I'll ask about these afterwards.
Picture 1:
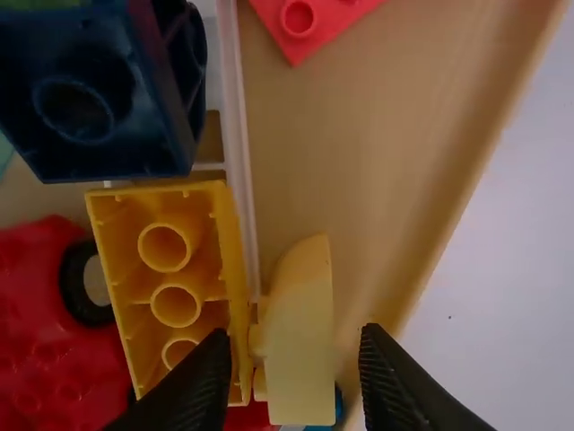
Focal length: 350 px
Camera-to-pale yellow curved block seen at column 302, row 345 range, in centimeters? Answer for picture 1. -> 9.4
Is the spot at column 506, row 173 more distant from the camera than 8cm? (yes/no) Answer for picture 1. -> Yes
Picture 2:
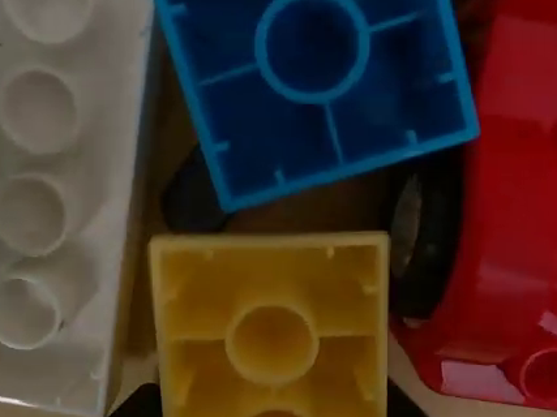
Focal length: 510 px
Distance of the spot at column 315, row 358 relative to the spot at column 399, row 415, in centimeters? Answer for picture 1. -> 3.3
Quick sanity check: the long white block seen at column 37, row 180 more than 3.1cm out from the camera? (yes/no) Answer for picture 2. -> Yes
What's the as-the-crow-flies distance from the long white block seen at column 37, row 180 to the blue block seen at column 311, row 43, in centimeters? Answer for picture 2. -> 4.7
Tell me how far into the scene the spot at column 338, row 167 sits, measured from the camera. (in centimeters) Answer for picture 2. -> 6.5
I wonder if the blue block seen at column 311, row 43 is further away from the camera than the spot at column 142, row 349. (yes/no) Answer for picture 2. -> No
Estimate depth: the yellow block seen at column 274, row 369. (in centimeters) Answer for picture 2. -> 7.0
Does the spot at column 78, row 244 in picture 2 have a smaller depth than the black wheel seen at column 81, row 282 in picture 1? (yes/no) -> Yes
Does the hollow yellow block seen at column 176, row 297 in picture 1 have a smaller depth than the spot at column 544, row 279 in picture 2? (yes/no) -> No
